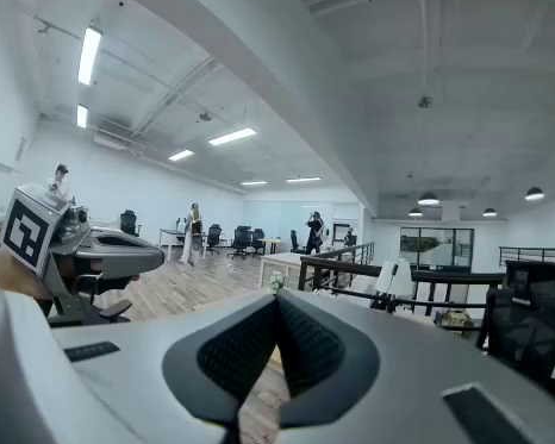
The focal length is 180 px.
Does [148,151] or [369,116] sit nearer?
[369,116]

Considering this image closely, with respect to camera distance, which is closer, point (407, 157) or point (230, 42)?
point (230, 42)

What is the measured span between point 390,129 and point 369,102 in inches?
37.13

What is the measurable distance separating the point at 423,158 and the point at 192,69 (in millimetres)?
5453

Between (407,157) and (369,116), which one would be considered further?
(407,157)

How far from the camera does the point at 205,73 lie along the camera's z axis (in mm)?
2010

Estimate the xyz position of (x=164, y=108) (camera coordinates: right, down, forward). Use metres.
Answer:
(-2.382, -2.292, 2.922)

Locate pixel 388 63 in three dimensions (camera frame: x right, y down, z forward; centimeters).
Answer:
(150.6, -206.0, 159.5)

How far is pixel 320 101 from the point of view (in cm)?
144.3

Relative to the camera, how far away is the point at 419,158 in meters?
3.78

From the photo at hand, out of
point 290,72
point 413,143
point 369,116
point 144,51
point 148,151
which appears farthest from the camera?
point 148,151

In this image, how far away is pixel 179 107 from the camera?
307.3cm

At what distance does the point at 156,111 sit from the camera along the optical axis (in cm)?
299.1

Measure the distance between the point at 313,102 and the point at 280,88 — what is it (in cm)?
48.2

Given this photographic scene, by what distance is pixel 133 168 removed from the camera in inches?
180.13

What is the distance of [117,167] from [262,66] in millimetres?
5887

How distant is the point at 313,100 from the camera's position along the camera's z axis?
51.97 inches

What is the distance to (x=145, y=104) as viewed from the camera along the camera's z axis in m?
2.78

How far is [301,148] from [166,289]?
444.5 cm

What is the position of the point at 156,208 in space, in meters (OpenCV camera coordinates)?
(-3.984, -0.343, 5.269)

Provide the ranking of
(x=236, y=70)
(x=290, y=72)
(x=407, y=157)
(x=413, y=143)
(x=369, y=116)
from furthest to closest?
1. (x=407, y=157)
2. (x=413, y=143)
3. (x=369, y=116)
4. (x=290, y=72)
5. (x=236, y=70)

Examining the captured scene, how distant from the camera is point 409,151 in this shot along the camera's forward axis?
3613 mm

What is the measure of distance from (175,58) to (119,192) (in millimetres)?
4510
